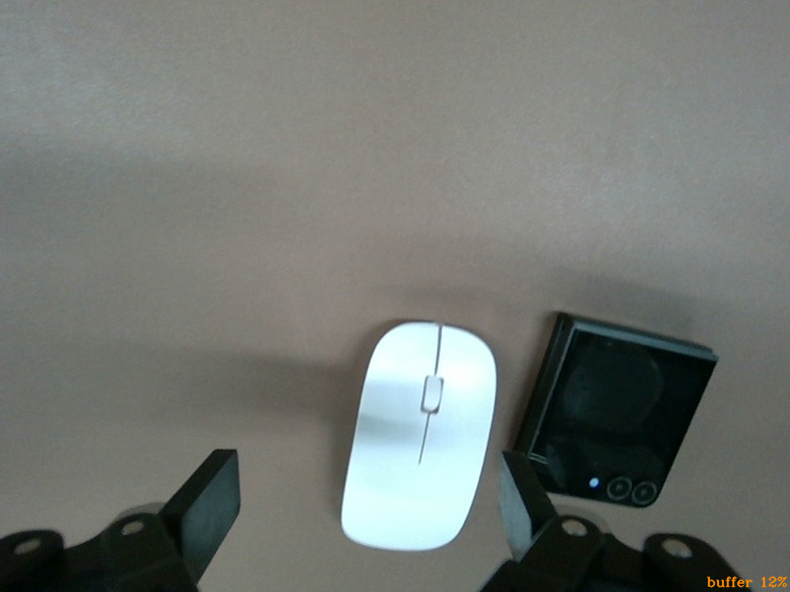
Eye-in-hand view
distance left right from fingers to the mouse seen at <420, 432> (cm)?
Right 1.9 cm

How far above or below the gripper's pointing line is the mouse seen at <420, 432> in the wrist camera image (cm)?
Up 0.5 cm

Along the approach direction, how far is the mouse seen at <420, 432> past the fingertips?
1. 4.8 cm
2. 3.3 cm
2

